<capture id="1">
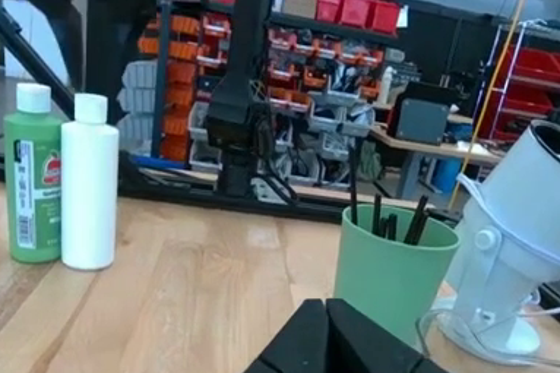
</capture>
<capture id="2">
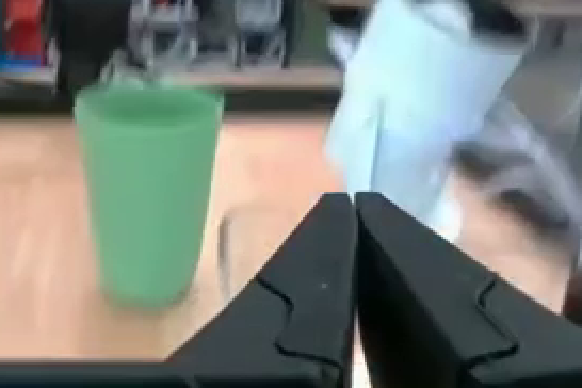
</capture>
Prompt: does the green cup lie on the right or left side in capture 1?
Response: Right.

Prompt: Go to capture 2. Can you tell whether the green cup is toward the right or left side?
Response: Left.

